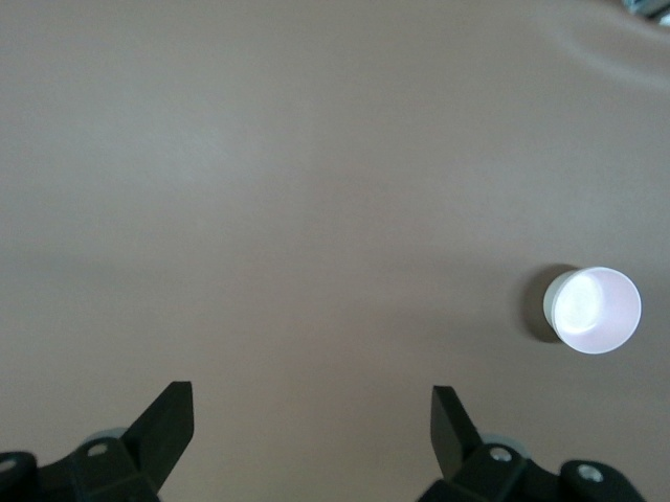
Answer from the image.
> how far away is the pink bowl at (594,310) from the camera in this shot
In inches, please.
22.5
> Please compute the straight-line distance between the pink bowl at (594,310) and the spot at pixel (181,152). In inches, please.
24.5
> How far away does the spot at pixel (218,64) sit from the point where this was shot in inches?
21.5
